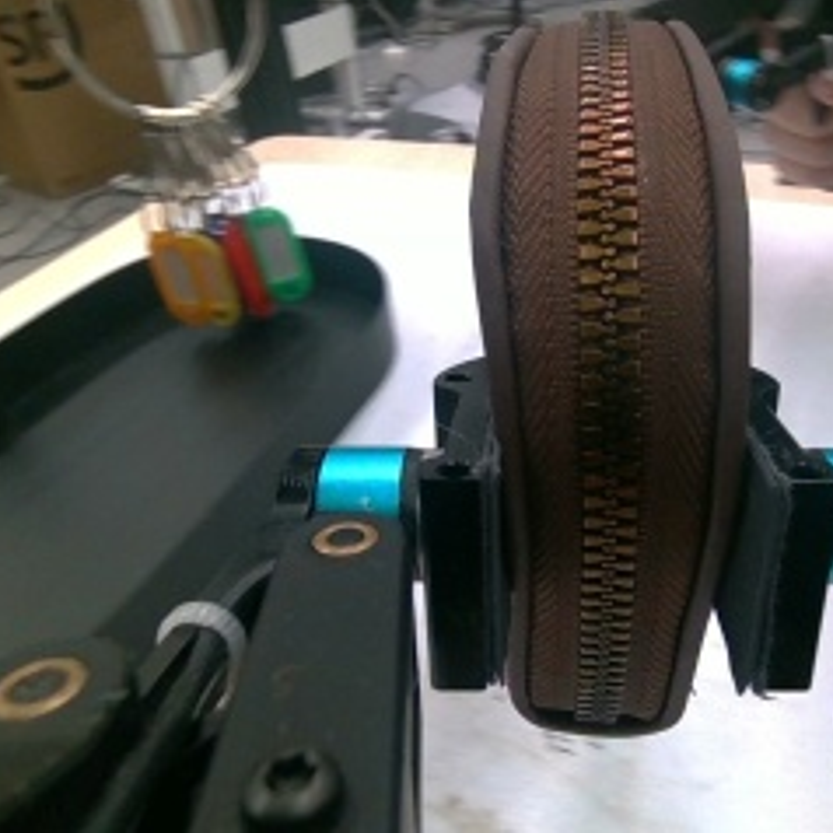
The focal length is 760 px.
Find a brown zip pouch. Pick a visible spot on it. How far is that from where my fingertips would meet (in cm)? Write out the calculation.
Where the fingertips would meet: at (597, 463), depth ~ 11.4 cm
Brown zip pouch: at (607, 194), depth ~ 7.4 cm
Forward = object depth - fingertip depth = 7.4 - 11.4 = -4.0 cm
Right of the fingertips ~ -0.2 cm
Down from the fingertips ~ -2.9 cm
Total distance = sqrt(forward**2 + right**2 + down**2) = sqrt((-4.0)**2 + (-0.2)**2 + (-2.9)**2) = 4.9 cm
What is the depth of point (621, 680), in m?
0.09
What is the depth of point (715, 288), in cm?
7.7
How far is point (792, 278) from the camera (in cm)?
39.8
